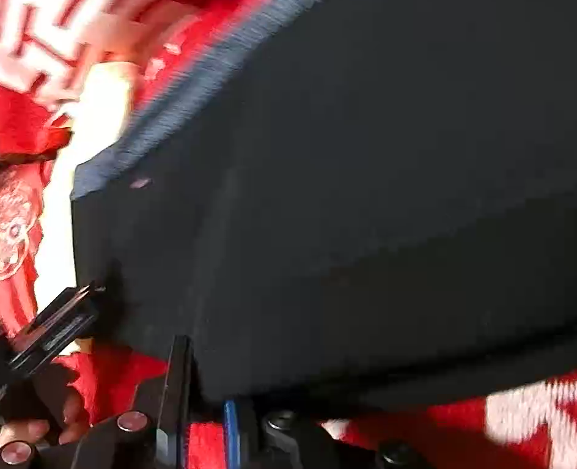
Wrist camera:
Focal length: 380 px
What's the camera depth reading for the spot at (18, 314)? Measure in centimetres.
Around 52.6 cm
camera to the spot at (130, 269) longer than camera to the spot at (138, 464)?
Yes
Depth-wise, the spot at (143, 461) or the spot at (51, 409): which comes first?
The spot at (143, 461)
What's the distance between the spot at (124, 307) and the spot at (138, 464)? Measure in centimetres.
Around 20.4 cm
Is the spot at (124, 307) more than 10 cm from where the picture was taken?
Yes
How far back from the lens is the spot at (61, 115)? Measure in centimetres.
Around 49.8 cm
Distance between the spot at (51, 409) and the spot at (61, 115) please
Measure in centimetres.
Around 46.8 cm
